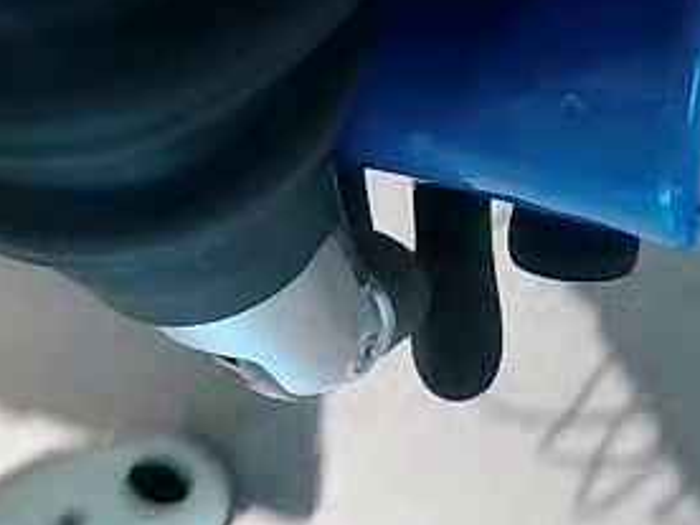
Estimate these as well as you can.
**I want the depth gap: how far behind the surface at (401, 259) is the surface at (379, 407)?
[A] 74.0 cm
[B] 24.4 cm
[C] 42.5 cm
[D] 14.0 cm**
[C]

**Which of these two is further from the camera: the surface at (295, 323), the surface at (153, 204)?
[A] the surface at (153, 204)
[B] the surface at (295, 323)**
[B]

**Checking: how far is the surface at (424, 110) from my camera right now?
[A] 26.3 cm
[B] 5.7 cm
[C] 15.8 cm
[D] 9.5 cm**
[D]

